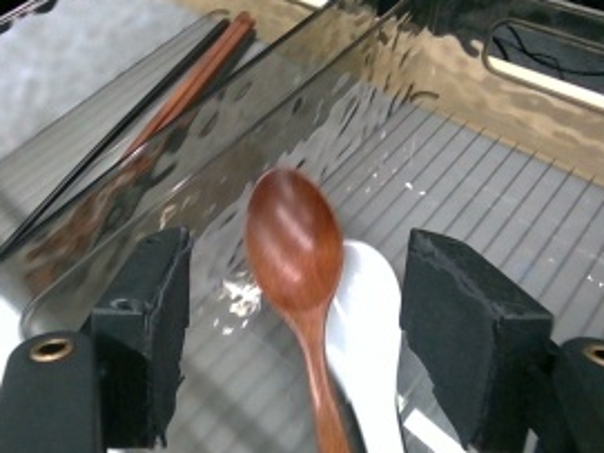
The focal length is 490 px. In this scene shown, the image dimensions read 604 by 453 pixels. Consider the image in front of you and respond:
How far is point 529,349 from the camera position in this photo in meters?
0.074

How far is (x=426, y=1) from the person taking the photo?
26.0 cm

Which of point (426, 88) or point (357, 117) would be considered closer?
point (357, 117)

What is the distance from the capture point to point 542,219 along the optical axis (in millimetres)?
255

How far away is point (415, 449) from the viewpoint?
0.637ft

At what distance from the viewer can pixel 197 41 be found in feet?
1.182

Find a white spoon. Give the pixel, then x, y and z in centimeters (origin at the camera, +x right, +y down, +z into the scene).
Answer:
(375, 317), at (3.1, 3.9, 21.0)

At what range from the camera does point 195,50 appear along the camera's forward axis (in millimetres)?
347

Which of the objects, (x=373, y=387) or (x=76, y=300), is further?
(x=373, y=387)

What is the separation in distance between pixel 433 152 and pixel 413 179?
24 mm

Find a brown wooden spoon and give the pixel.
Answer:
[302, 262]

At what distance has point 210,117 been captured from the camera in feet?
0.708

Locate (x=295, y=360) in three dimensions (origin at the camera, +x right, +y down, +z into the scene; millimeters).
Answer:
(-3, 59, 216)

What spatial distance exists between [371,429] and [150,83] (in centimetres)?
26.7

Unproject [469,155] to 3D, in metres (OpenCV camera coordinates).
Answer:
(0.092, -0.040, 0.282)

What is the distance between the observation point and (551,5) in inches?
9.42

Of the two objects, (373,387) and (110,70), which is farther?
(110,70)

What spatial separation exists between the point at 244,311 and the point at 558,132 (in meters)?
0.191

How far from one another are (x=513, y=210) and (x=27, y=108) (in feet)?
0.973
